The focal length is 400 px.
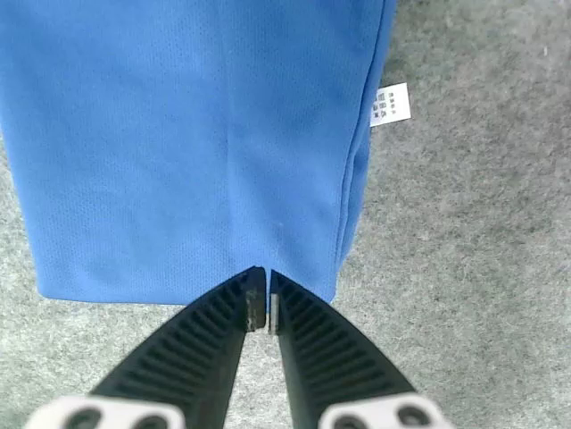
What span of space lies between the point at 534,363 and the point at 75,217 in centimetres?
24.8

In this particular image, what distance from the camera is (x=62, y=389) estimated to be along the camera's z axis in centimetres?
24.6

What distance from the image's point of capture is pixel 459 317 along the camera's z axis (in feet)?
0.71

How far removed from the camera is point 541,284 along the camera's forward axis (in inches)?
8.09

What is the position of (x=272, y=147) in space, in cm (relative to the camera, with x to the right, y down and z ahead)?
(-0.8, -2.7, 15.8)

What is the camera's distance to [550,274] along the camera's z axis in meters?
0.20

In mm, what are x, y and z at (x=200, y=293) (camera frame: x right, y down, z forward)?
(-43, 36, 185)

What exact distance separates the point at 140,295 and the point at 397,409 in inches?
5.76

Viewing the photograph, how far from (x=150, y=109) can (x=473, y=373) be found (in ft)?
0.72

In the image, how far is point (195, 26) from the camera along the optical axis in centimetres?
14.6

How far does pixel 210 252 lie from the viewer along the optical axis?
17.7 cm

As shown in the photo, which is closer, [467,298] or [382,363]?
[382,363]

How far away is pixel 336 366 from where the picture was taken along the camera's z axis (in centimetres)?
9.0

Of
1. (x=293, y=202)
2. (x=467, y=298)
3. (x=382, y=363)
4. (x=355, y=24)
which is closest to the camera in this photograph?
(x=382, y=363)

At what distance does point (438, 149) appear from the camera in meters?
0.18

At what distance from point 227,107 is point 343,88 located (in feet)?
0.15

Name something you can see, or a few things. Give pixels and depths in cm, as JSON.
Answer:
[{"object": "blue shirt", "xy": [196, 133], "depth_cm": 16.1}, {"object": "small white label", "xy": [389, 104], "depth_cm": 16.2}]

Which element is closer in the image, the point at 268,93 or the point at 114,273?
the point at 268,93
